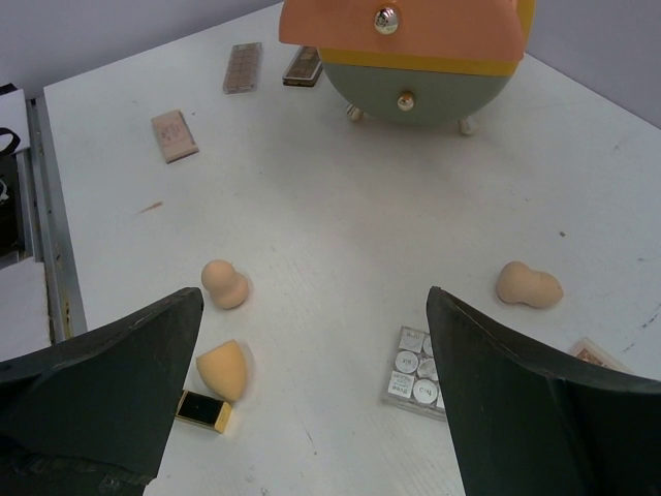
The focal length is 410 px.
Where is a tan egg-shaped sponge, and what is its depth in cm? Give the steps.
Pixel: (221, 367)
Edges: (214, 349), (238, 398)
Apparent size = √((238 − 214)² + (398 − 349)²) = 55 px
Actual size ≈ 4.7 cm
Depth = focal length × actual size / apparent size = 410 × 4.7 / 55 = 35.0 cm
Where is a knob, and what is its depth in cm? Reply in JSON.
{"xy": [386, 20], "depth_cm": 31.5}
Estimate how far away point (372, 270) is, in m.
0.422
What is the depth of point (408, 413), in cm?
33.7
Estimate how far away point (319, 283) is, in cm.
41.9
